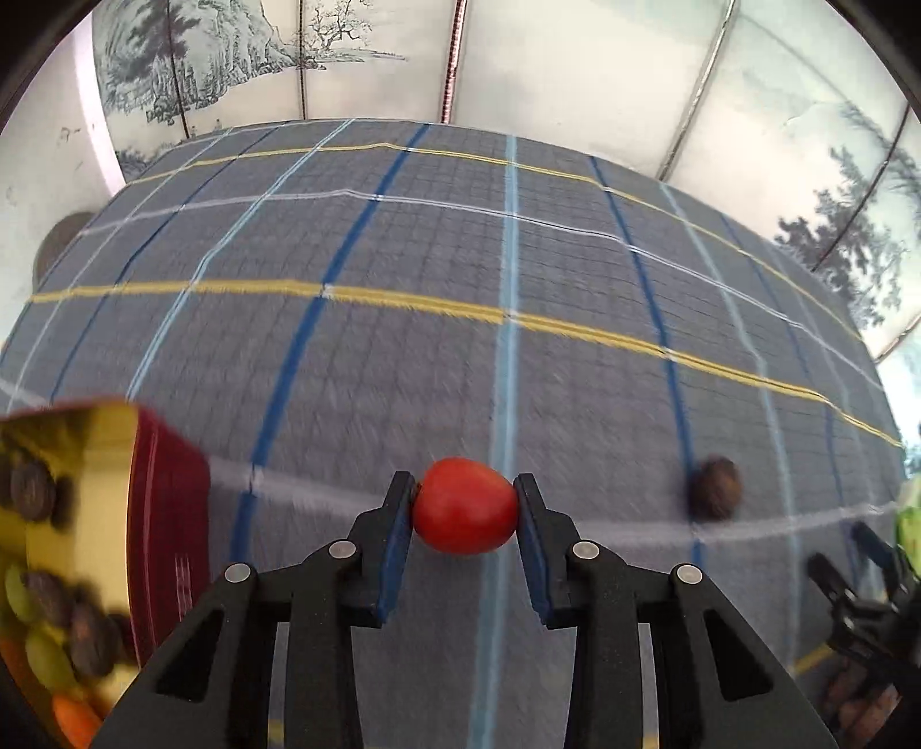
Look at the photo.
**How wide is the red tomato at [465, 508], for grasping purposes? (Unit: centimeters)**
3.0 centimetres

